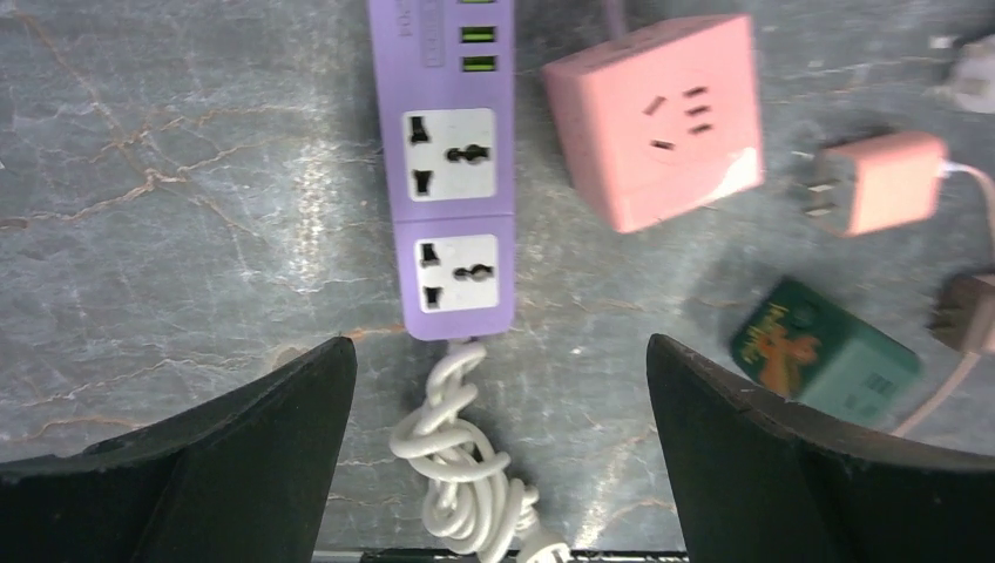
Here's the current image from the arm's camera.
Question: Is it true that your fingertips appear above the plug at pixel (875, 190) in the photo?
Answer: no

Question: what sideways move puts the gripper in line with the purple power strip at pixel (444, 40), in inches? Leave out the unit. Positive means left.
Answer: 0.7

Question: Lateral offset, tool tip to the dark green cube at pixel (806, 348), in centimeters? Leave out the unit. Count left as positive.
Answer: -15.1

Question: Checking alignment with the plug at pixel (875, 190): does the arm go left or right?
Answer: right

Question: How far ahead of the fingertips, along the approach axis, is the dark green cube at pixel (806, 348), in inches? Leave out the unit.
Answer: 2.0

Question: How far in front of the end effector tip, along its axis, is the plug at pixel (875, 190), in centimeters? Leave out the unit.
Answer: 9.9

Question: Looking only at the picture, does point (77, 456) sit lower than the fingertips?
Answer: yes

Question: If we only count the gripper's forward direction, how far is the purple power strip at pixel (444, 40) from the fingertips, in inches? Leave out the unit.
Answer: 3.7

